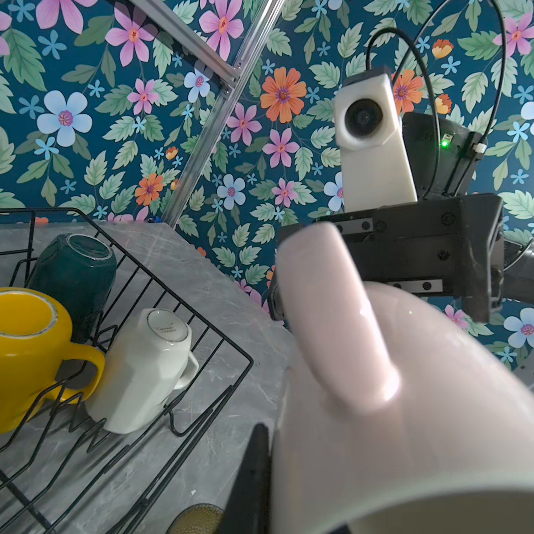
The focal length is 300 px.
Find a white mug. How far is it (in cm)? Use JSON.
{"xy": [152, 364], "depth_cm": 29.6}
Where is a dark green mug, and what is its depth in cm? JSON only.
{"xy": [75, 265], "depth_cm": 31.7}
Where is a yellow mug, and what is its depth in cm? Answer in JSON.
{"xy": [4, 347], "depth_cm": 22.4}
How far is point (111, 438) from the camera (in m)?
0.335
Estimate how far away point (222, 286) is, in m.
0.766
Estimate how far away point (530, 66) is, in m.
0.599
